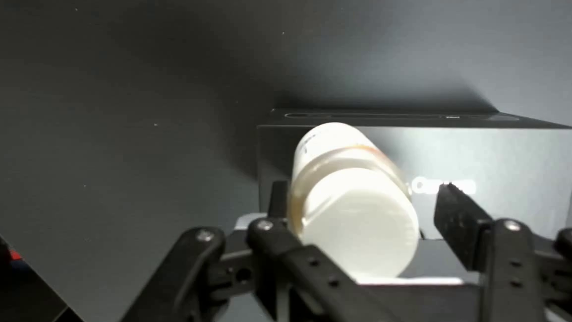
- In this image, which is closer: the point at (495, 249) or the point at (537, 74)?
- The point at (495, 249)
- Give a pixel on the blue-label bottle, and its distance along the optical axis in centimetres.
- Can't see any blue-label bottle
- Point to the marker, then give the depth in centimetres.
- Not in the image
